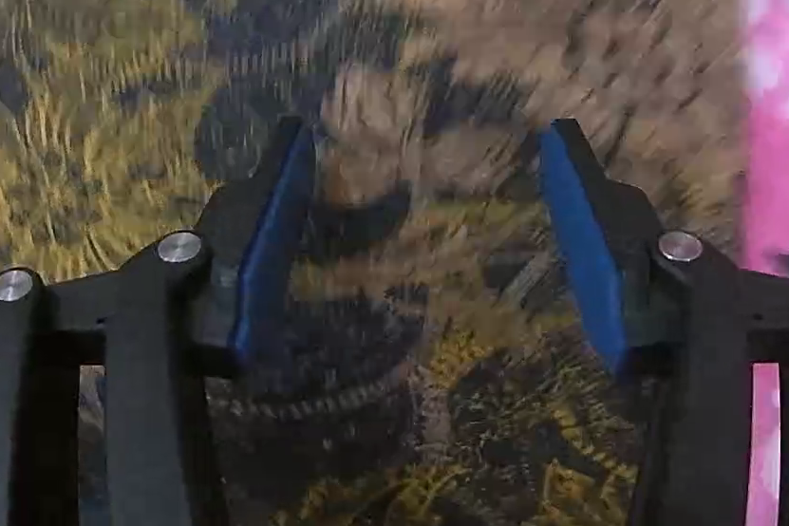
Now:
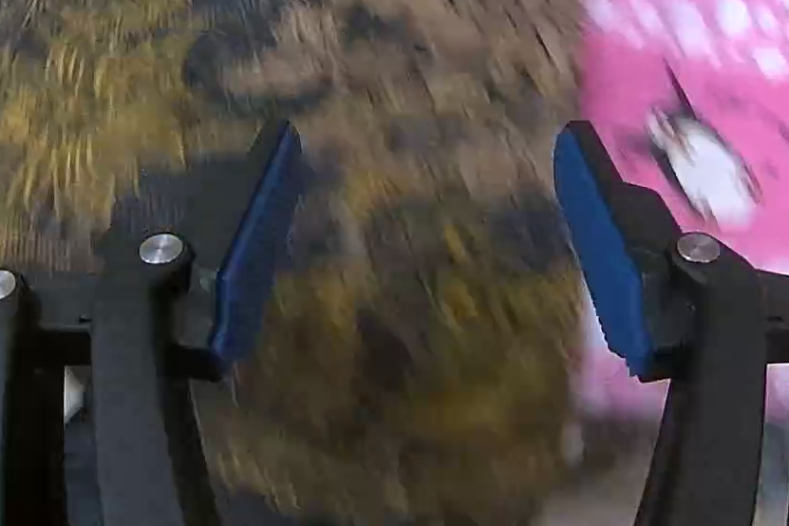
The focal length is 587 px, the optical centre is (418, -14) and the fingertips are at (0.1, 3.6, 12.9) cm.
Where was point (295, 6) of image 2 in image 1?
[355, 67]
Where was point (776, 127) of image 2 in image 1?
out of view
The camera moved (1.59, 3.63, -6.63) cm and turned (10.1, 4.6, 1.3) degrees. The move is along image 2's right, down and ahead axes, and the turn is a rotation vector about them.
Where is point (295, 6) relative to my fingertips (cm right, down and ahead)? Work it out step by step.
Same point in image 1: (355, 67)
Lens distortion: small
Corrected for the turn = (355, 67) rotated by (-10.1, -4.6, -1.3) degrees = (306, 180)
Shift in y = 180 - 6 = 174 px
Pixels from centre = 180 - (-14) = 194 px
Depth = (focal length * move down - pixels from centre * move ahead) / shift = (587 * 3.63 - 194 * (-6.63)) / 174 = (2130.81 - (-1286.22)) / 174 = 3417.03 / 174 = 19.6 cm
Right of the camera = (x - centre x) * depth / focal length = (295 - 418) * 19.6 / 587 = -4.1 cm
Down from the camera = (y - centre y) * depth / focal length = (6 - (-14)) * 19.6 / 587 = 0.7 cm
From the fingertips = (right, down, depth) - fingertips = (-4.1, 0.7, 19.6) - (0.1, 3.6, 12.9) = (-4.2, -2.9, 6.7) cm
Between the fingers? no
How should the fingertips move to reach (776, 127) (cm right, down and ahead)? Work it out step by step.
Same point in image 1: out of view, so can't triangulate
Estimated depth: about 17.6 cm
Right of the camera: about 12.7 cm
Down from the camera: about 5.0 cm
From the fingertips = (right, down, depth) - fingertips = (12.7, 5.0, 17.6) - (0.1, 3.6, 12.9) = (12.6, 1.4, 4.7) cm
Between the fingers? no
